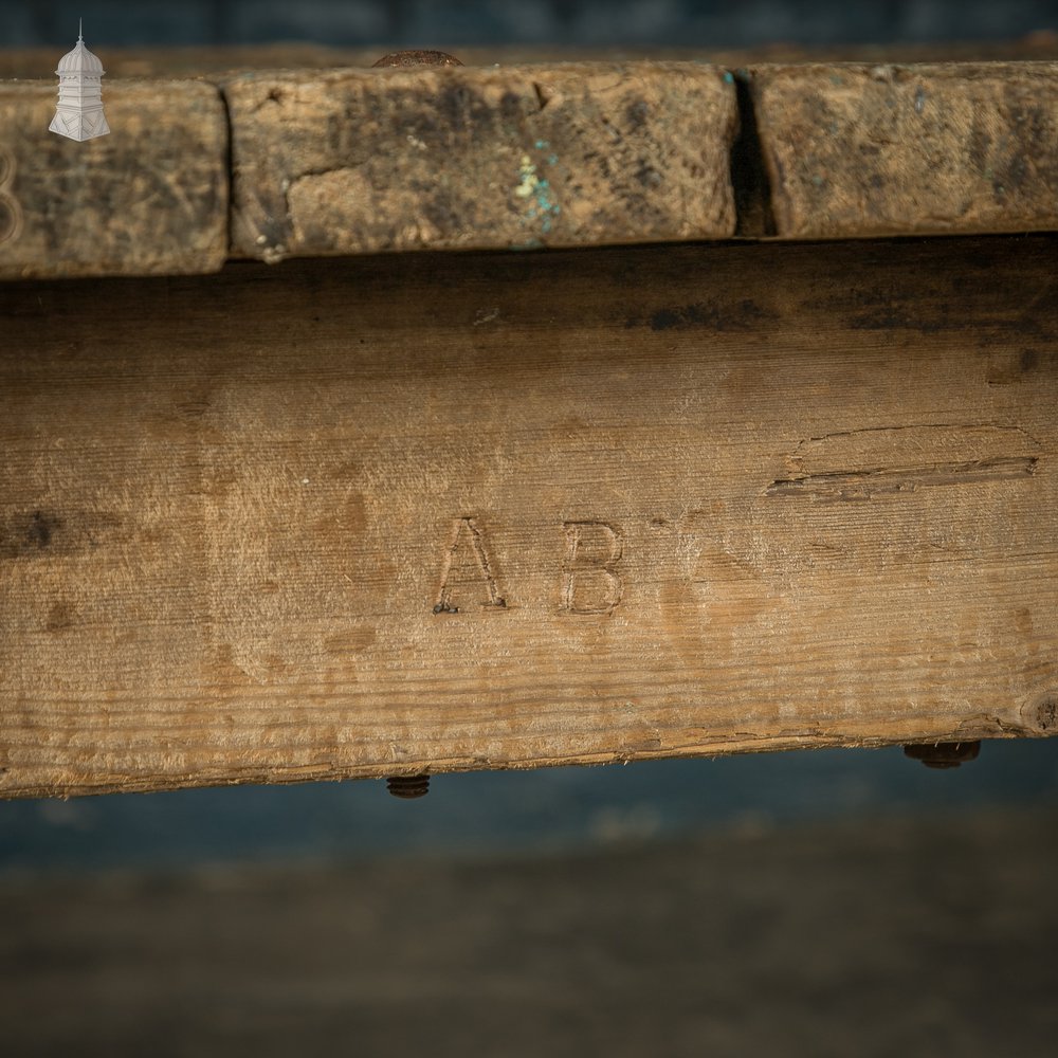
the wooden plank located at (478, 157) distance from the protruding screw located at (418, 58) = 6 cm
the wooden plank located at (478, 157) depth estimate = 40 cm
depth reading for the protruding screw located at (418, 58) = 45 cm
